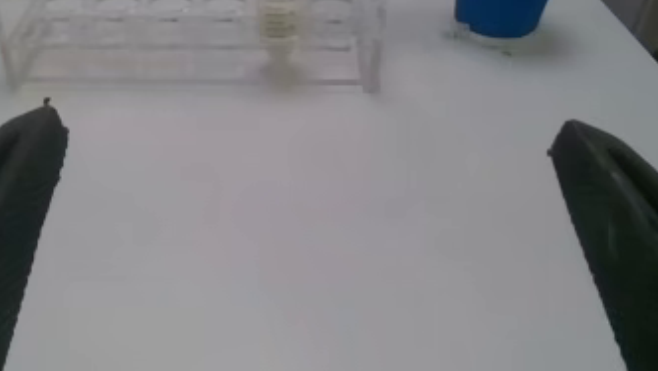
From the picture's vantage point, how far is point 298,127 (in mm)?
380

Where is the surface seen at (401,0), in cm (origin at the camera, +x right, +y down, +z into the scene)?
(5.6, -14.7, 51.9)

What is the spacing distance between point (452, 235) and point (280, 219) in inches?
3.35

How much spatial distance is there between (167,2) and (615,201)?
1.083 ft

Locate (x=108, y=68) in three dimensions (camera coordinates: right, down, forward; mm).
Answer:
(-144, -76, 405)

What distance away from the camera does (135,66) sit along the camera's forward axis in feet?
1.333

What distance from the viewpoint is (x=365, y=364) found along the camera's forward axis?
0.269 meters

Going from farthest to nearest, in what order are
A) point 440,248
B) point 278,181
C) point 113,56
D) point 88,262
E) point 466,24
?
1. point 466,24
2. point 113,56
3. point 278,181
4. point 440,248
5. point 88,262

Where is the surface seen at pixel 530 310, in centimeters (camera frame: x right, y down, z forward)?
(8.7, 5.5, 29.6)

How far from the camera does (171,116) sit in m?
0.382

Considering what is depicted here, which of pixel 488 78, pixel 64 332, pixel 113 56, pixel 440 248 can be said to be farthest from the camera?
pixel 488 78

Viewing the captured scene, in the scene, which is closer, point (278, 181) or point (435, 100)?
point (278, 181)

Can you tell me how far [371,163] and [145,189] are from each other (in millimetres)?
124

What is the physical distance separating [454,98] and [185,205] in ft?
0.617

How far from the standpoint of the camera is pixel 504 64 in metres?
0.451

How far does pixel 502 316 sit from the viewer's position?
0.293 m

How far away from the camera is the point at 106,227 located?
1.019 feet

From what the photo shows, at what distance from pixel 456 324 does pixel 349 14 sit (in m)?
0.202

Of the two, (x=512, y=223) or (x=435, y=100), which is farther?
(x=435, y=100)

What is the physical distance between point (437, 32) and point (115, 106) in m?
0.239

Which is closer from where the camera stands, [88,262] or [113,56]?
[88,262]

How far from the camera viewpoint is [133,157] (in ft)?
1.153

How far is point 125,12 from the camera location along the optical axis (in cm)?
37.6
